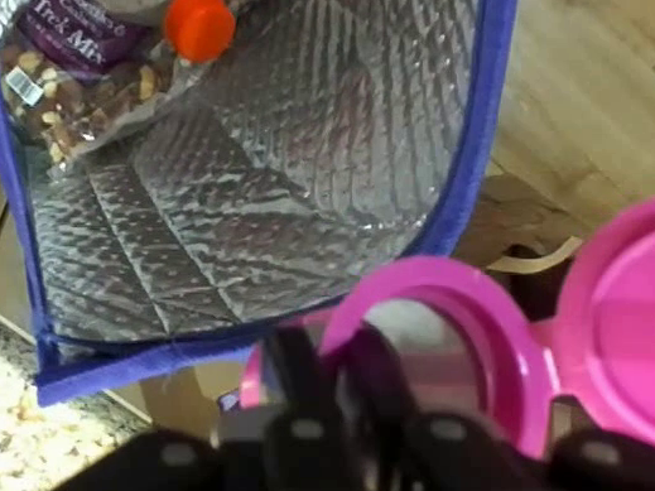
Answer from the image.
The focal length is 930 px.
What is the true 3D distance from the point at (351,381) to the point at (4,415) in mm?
345
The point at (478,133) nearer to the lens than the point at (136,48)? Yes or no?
yes
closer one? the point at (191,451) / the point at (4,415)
point at (191,451)
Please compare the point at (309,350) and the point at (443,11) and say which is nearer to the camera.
point at (309,350)
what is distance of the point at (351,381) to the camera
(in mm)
164
